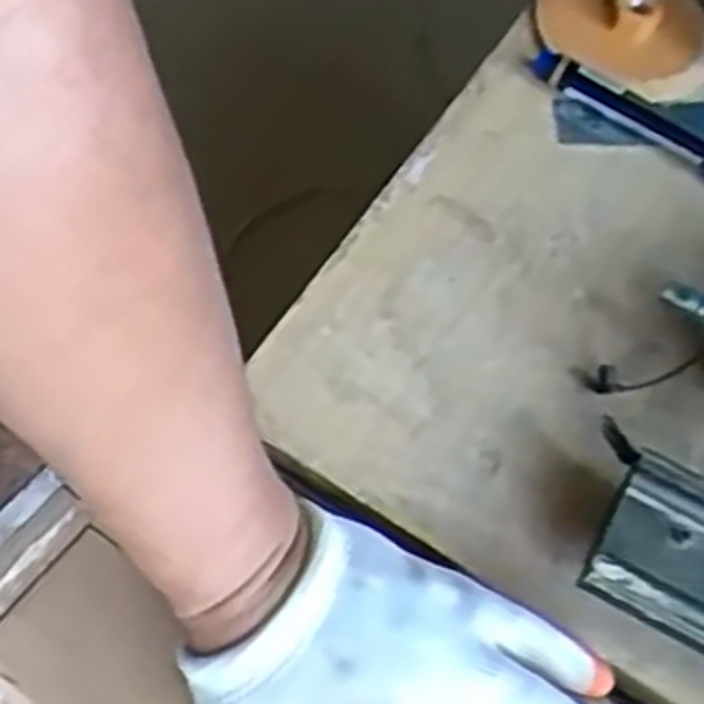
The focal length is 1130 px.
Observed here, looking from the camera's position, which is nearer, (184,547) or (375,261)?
(184,547)

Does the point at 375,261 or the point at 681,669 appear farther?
the point at 375,261

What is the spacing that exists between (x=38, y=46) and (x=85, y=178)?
3.2cm

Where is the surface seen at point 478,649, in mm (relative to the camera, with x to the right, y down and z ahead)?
(44, 105, 399)

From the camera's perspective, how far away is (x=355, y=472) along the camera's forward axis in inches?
18.07

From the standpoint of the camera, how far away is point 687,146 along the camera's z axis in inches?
21.89

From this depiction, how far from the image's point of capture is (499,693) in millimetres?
391

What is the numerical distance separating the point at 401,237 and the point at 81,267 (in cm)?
26.2

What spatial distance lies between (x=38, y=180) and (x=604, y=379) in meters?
0.300

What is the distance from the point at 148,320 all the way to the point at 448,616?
176 millimetres

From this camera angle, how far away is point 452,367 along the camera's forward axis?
0.490m

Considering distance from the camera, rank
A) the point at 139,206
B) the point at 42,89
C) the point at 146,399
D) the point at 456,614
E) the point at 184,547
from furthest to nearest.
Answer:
the point at 456,614 > the point at 184,547 > the point at 146,399 > the point at 139,206 > the point at 42,89

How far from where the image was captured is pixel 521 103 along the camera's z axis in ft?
1.830

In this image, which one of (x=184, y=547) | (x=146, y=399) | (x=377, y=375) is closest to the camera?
(x=146, y=399)

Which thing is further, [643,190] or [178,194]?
[643,190]

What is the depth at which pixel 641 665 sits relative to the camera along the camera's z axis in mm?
441

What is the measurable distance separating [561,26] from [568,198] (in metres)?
0.096

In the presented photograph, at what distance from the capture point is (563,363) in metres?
0.496

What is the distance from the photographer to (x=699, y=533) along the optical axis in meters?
0.432

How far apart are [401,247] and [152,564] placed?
0.201 metres

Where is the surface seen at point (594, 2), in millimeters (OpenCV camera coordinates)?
(119, -172, 563)

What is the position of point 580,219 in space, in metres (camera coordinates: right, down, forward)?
(0.106, -0.061, 0.529)

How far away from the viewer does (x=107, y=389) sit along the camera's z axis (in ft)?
0.989
